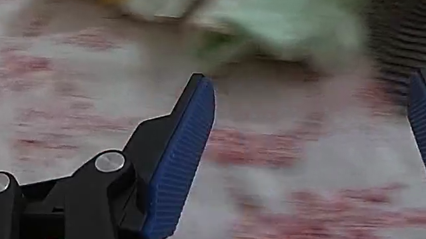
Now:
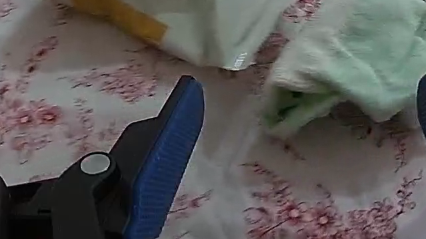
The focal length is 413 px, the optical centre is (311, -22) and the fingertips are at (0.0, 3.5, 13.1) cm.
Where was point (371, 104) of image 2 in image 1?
[271, 43]
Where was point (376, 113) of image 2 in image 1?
[277, 50]
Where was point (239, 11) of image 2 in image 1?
out of view
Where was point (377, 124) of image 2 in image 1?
[290, 66]
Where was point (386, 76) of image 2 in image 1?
[289, 23]
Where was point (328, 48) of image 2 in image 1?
[243, 1]
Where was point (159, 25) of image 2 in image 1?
out of view
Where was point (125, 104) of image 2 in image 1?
[102, 55]
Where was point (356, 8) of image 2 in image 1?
out of view
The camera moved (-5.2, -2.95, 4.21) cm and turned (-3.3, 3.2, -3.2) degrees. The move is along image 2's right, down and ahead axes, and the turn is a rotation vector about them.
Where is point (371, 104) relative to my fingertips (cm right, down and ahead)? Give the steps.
Match in image 1: (271, 43)
Lens distortion: small
With the camera's turn undone = (271, 43) rotated by (3.3, -3.2, 3.2) degrees = (245, 16)
Parallax in x = 245 - 371 = -126 px
Pixels from centre = 245 - 311 = -66 px
Depth = (focal length × move right - pixels from centre × move ahead) / parallax = (413 × (-5.2) - (-66) × 4.21) / (-126) = (-2147.6 - (-277.86)) / (-126) = -1869.74 / (-126) = 14.8 cm
Right of the camera ≈ 2.2 cm
Down from the camera ≈ 4.7 cm
From the fingertips = (right, down, depth) - fingertips = (2.2, 4.7, 14.8) - (0.0, 3.5, 13.1) = (2.2, 1.2, 1.7) cm
Between the fingers? maybe
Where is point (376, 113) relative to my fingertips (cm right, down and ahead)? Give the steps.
Match in image 1: (277, 50)
Lens distortion: small
With the camera's turn undone = (277, 50) rotated by (3.3, -3.2, 3.2) degrees = (251, 23)
Parallax in x = 251 - 376 = -125 px
Pixels from centre = 251 - 311 = -60 px
Depth = (focal length × move right - pixels from centre × move ahead) / parallax = (413 × (-5.2) - (-60) × 4.21) / (-125) = (-2147.6 - (-252.6)) / (-125) = -1895 / (-125) = 15.2 cm
Right of the camera ≈ 2.5 cm
Down from the camera ≈ 5.2 cm
From the fingertips = (right, down, depth) - fingertips = (2.5, 5.2, 15.2) - (0.0, 3.5, 13.1) = (2.5, 1.7, 2.1) cm
Between the fingers? no
